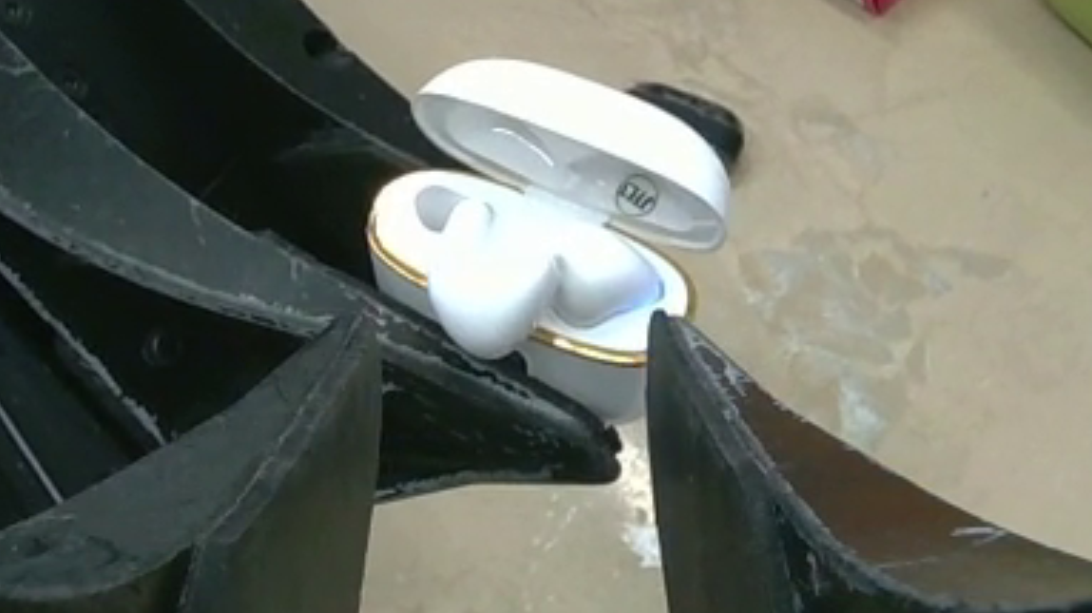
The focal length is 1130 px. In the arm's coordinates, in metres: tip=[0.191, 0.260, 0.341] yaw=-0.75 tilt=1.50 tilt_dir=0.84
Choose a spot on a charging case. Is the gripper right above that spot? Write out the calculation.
Charging case: at (563, 149)
Going straight down, the gripper lands at: (546, 424)
Offset right in the picture ≈ 0.007 m
Offset up in the picture ≈ 0.034 m
Picture right, in the arm's axes = (cos(yaw), sin(yaw)) = (cos(-0.75), sin(-0.75)) = (0.732, -0.682)
Picture up, in the arm's axes = (-sin(yaw), cos(yaw)) = (0.682, 0.732)
Move = offset right · picture right + offset up · picture up = 0.007 · (0.732, -0.682) + 0.034 · (0.682, 0.732) = (0.028, 0.020) m
New position = tip + move = (0.191, 0.260) + (0.028, 0.020) = (0.219, 0.280) m
Length of the move = √(0.028² + 0.020²) = 0.034 m
Lined up (within 0.02 m)? 0.034 ≥ 0.02, so no
